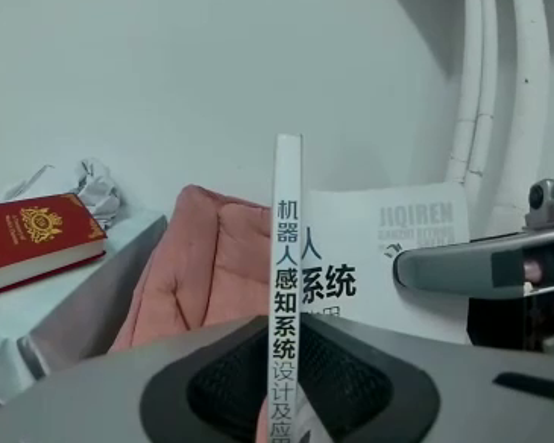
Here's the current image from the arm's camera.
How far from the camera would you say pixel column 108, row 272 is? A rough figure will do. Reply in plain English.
Relative to the camera, pixel column 108, row 272 sits at a depth of 39 cm.
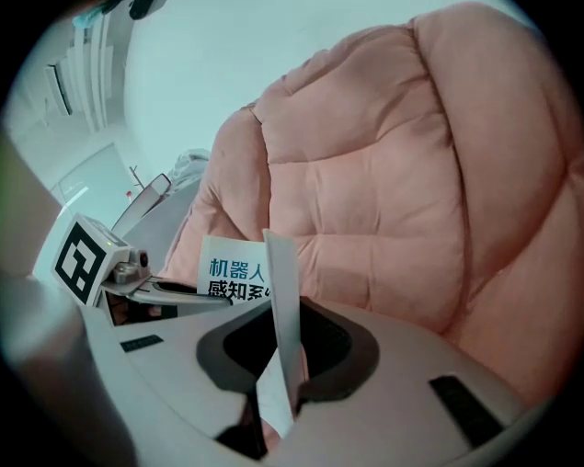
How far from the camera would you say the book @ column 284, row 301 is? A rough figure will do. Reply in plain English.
Relative to the camera, the book @ column 284, row 301 sits at a depth of 9 cm.
